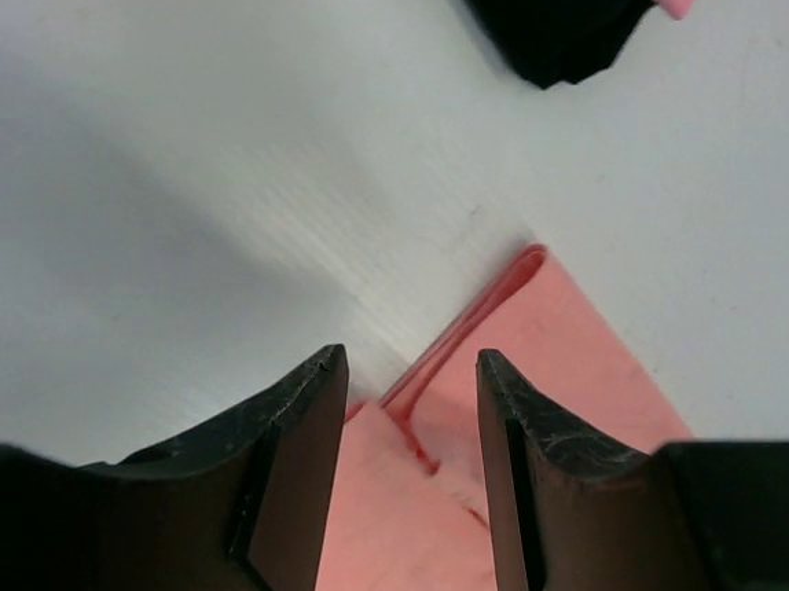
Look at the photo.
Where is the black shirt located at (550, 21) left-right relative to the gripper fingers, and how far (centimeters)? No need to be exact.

right by 5 cm

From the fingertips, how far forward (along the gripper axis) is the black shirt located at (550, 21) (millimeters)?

120 mm

